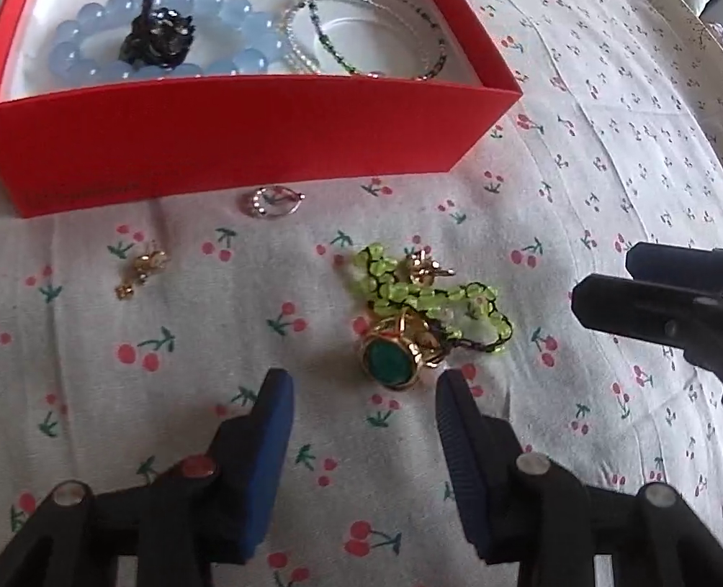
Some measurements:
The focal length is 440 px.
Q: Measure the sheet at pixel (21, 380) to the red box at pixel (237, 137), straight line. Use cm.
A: 10.0 cm
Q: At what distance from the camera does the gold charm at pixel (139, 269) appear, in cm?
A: 12.9 cm
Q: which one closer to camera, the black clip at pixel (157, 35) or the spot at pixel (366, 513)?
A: the black clip at pixel (157, 35)
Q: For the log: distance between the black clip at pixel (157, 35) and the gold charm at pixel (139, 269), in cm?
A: 7.3 cm
